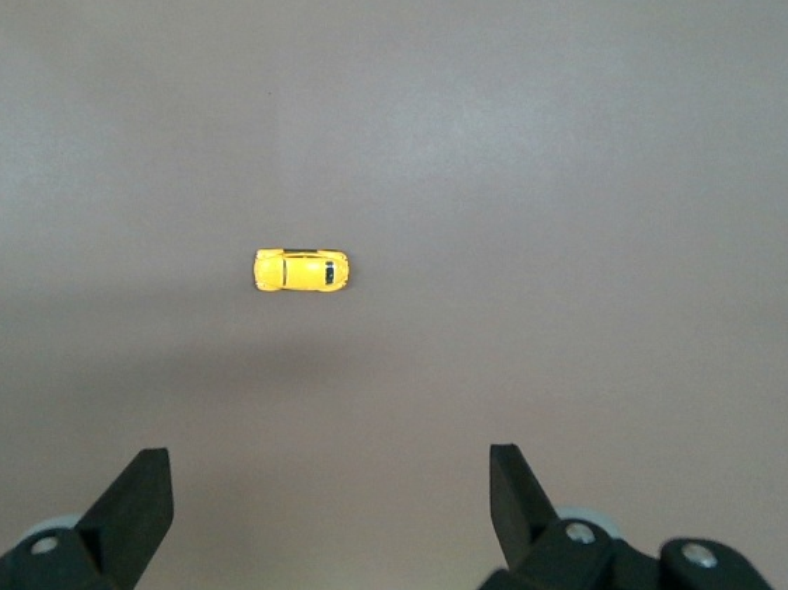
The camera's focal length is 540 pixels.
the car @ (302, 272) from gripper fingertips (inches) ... 17.0
